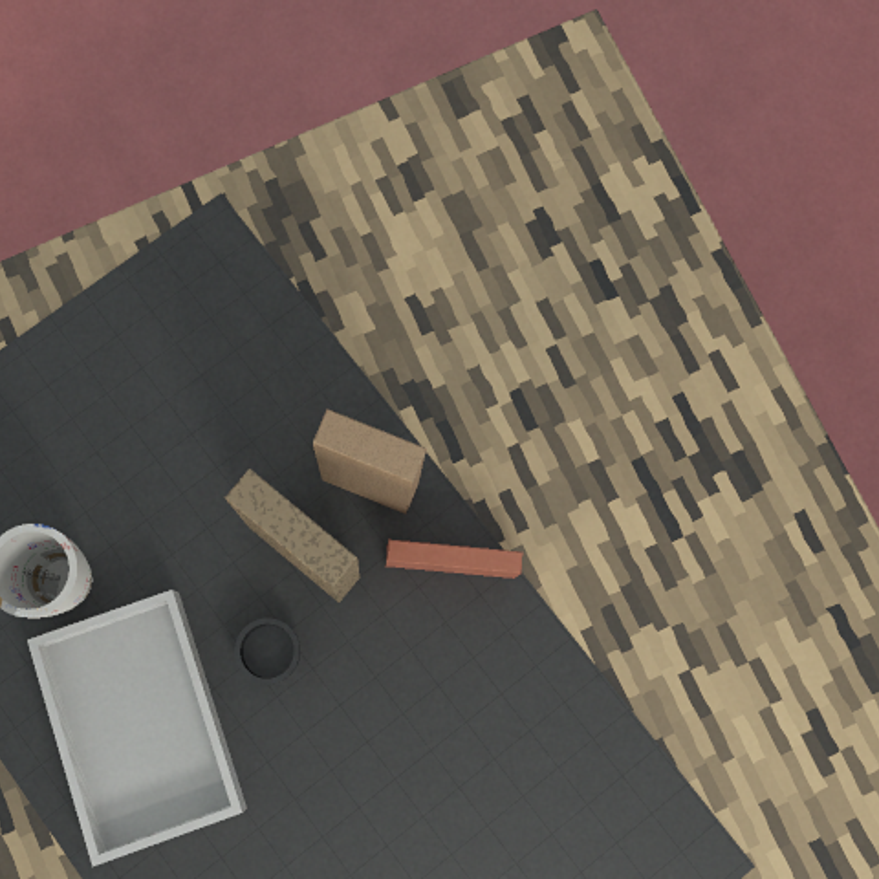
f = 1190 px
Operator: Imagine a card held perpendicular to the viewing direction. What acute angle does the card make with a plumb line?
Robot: 78°
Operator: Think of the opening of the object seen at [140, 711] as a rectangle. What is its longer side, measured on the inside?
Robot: 14 cm
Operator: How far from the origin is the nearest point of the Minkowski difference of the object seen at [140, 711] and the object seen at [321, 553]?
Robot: 6 cm
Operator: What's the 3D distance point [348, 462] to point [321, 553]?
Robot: 6 cm
